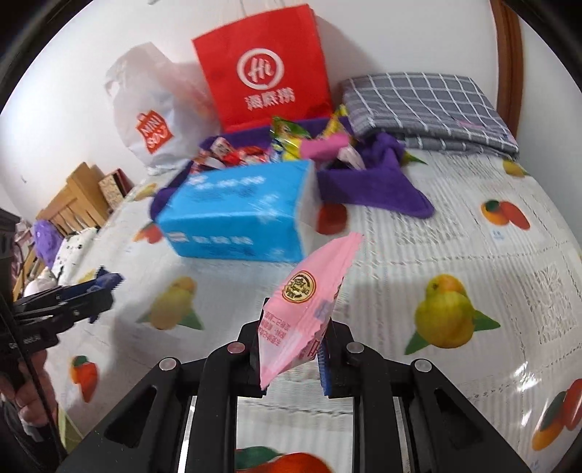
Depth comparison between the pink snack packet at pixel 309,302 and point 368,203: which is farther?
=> point 368,203
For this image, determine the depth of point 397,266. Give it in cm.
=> approx. 18 cm
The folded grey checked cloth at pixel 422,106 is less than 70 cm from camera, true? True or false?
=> true
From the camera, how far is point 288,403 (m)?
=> approx. 0.12 m
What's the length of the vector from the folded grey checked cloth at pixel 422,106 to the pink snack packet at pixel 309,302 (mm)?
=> approx. 428 mm
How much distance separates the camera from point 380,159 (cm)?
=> approx. 26 cm
